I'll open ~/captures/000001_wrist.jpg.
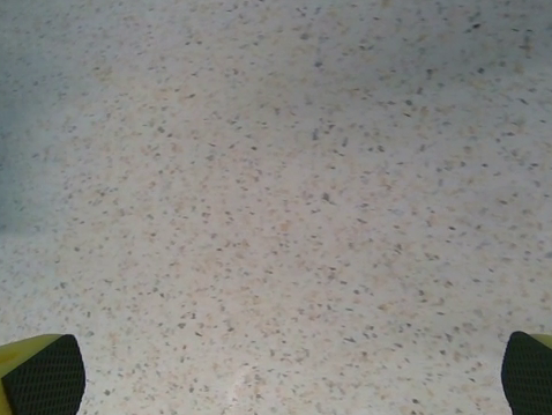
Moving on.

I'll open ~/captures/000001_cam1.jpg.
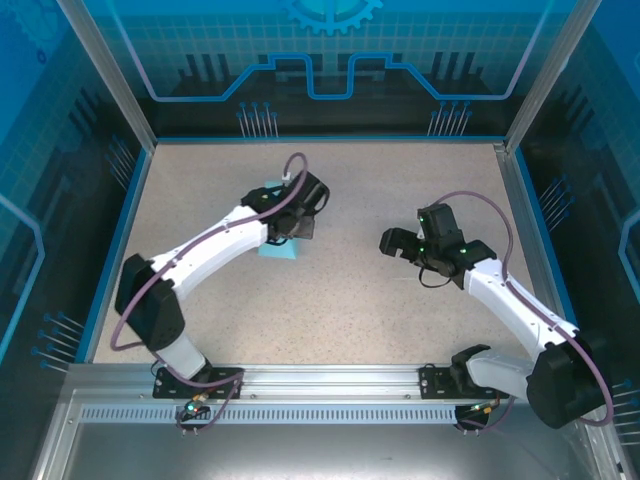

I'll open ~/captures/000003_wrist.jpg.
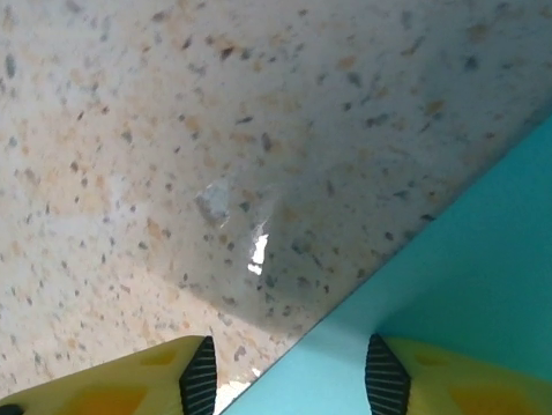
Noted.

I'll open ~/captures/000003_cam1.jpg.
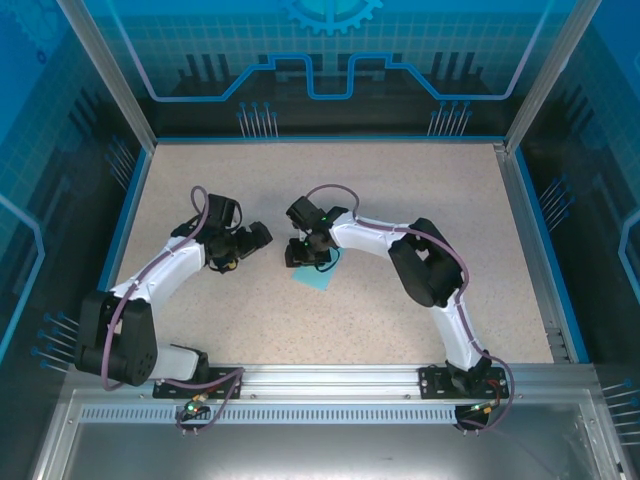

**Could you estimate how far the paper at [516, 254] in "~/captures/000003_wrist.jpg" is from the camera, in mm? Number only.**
76

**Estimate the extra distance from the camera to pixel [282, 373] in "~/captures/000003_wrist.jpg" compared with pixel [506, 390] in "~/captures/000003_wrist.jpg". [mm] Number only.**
38

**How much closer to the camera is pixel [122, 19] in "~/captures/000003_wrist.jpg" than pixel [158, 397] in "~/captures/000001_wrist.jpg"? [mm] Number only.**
168

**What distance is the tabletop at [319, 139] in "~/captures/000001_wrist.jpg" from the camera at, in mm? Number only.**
225

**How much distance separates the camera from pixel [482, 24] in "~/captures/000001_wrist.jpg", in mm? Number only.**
193

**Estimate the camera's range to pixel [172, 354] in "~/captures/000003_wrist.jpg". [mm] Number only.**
81

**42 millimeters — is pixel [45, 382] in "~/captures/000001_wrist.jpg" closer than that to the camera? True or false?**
false

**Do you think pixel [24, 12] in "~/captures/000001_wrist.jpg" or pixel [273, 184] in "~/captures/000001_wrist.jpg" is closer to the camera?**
pixel [273, 184] in "~/captures/000001_wrist.jpg"

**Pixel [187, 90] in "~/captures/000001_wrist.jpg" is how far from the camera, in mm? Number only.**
261

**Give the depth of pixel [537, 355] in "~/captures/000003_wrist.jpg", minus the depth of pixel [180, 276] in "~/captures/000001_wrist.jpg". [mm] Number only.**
-179

